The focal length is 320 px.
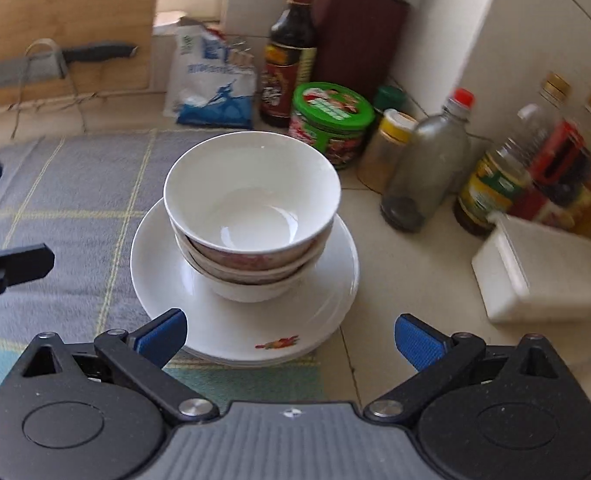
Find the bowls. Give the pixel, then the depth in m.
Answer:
(251,211), 0.236 m

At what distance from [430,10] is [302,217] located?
339mm

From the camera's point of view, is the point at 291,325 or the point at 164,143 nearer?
the point at 291,325

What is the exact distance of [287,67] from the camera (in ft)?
1.277

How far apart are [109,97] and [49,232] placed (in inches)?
12.36

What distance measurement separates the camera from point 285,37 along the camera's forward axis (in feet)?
1.196

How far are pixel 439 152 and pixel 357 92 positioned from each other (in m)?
0.211

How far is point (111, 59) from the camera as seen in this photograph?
0.347 meters

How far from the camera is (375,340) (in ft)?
0.890

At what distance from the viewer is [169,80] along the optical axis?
42.9cm

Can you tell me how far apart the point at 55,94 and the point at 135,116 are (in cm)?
14.0

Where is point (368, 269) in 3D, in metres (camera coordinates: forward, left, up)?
(0.322, -0.074, -0.030)

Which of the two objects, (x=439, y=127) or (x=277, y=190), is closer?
(x=277, y=190)

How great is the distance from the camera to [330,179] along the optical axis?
212mm

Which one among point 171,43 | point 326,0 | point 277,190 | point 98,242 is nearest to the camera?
point 277,190

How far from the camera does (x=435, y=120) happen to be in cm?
28.2

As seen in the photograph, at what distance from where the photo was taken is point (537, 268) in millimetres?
263

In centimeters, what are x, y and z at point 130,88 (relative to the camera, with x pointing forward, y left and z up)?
(38.2, 23.6, 21.7)
